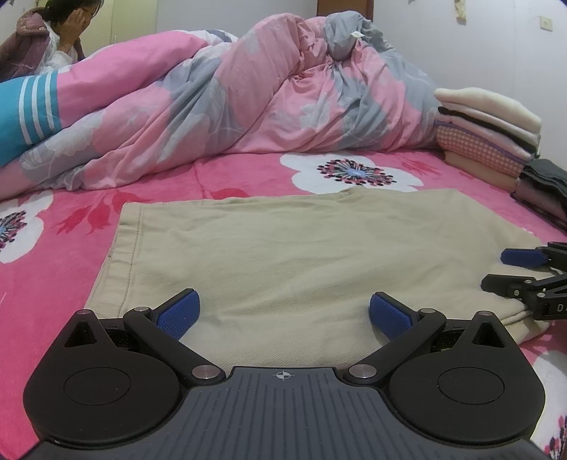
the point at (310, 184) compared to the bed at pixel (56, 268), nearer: the bed at pixel (56, 268)
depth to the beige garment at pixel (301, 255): 191 millimetres
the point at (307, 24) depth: 519 millimetres
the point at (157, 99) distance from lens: 357 millimetres
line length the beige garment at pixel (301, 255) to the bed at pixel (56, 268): 226 millimetres
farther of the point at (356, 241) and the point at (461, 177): the point at (461, 177)
